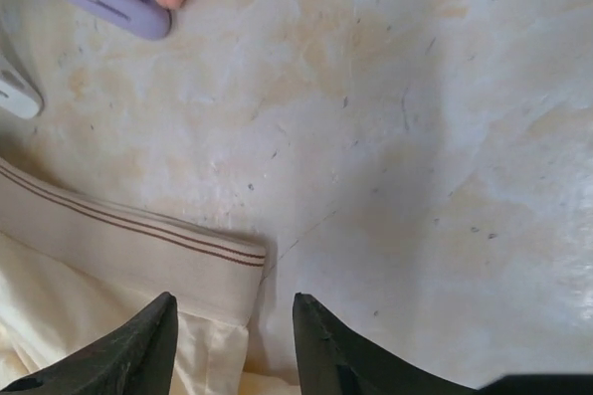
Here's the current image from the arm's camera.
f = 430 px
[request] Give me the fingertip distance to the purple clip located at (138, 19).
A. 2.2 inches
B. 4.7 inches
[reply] B
